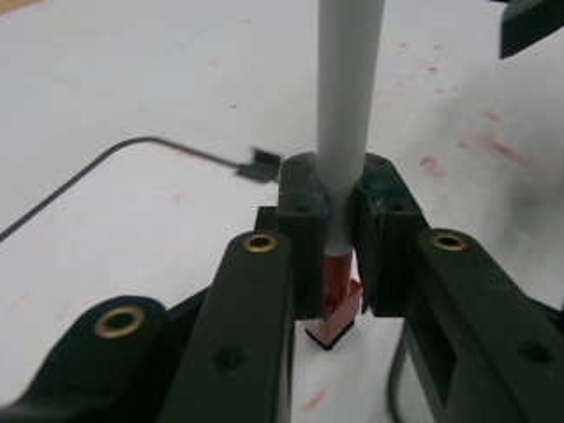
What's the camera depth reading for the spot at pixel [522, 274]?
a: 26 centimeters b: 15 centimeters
b: 15 centimeters

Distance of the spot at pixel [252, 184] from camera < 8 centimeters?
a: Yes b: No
b: No

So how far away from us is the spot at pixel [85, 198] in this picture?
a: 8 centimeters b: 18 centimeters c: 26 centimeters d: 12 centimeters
b: 18 centimeters

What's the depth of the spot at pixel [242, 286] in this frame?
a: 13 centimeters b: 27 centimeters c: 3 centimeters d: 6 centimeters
d: 6 centimeters

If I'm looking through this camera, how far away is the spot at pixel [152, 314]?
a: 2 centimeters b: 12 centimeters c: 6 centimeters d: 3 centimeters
c: 6 centimeters

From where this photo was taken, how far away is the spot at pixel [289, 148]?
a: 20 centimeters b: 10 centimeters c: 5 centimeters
a: 20 centimeters

